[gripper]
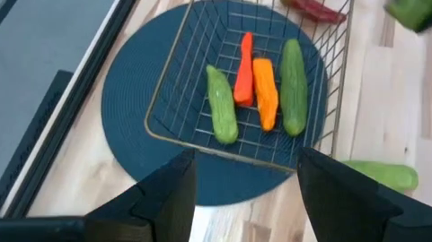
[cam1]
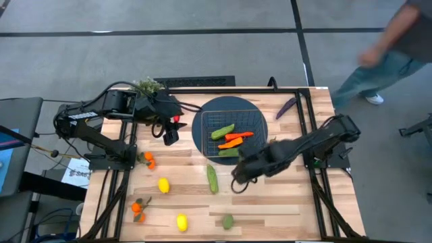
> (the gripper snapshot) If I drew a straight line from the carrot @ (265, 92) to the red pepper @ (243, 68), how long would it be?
Straight line: 5.5 cm.
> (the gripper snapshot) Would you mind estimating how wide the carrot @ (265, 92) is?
Best guess: 3.3 cm.
